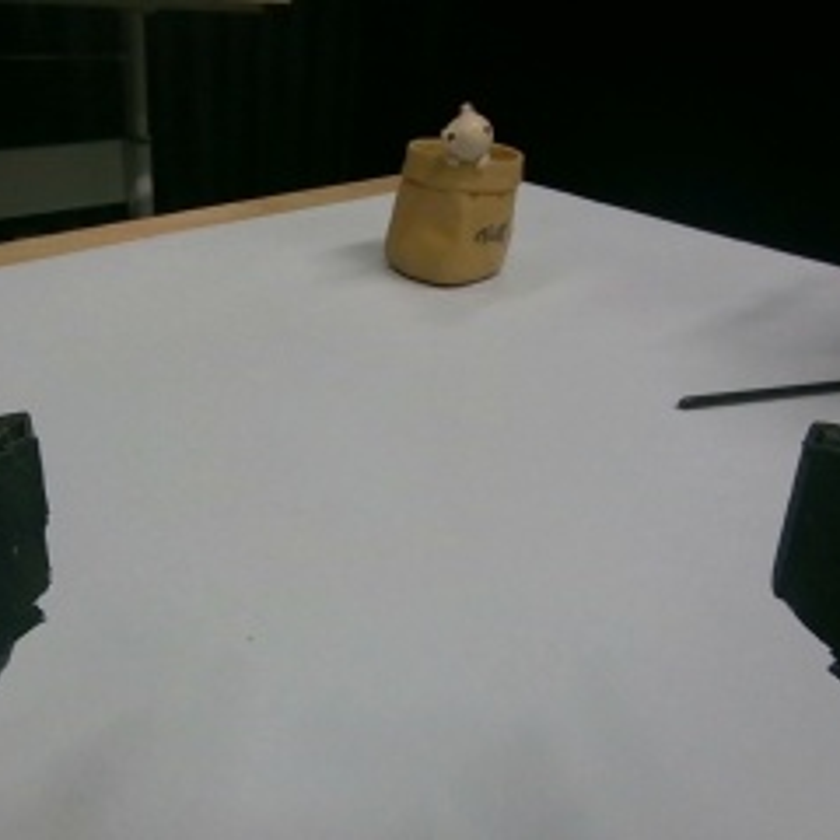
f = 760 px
- The tan pot width? No need to be exact.
- 3 inches, roughly.
